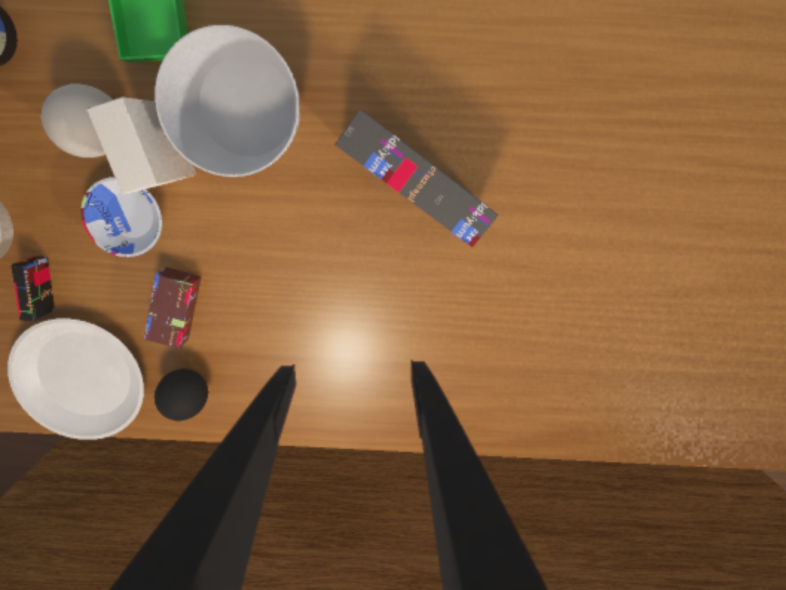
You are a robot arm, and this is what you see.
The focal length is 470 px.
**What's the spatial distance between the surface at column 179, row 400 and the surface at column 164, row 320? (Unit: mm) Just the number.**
87

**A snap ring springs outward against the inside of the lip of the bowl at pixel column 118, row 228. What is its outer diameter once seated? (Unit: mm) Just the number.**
77

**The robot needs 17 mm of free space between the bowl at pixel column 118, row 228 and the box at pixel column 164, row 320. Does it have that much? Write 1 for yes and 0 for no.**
1

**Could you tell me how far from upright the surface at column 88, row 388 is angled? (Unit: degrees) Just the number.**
90

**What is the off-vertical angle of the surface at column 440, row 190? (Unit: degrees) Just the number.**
90

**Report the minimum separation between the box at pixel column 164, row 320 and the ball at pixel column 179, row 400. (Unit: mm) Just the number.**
28

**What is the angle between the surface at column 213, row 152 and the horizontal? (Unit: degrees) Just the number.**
74

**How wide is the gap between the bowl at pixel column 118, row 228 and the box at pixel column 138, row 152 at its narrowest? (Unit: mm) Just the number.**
13

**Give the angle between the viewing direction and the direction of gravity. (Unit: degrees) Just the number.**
20

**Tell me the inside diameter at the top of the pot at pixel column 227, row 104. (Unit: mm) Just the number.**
121

